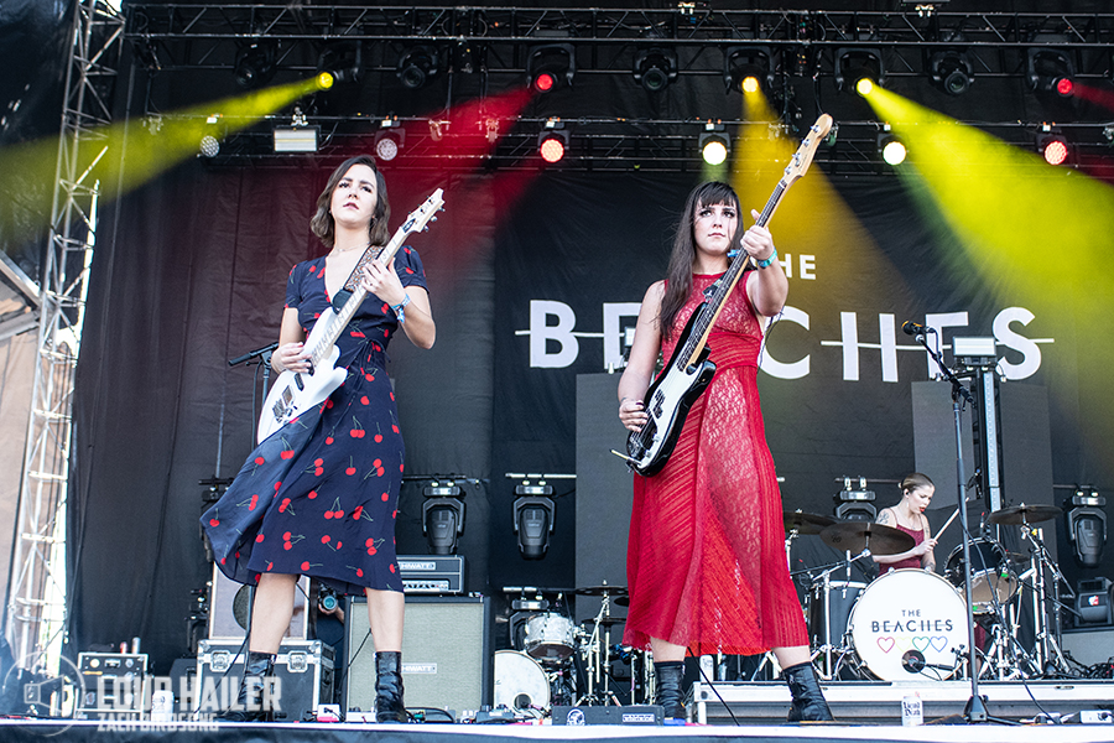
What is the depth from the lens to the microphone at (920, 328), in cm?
487.1
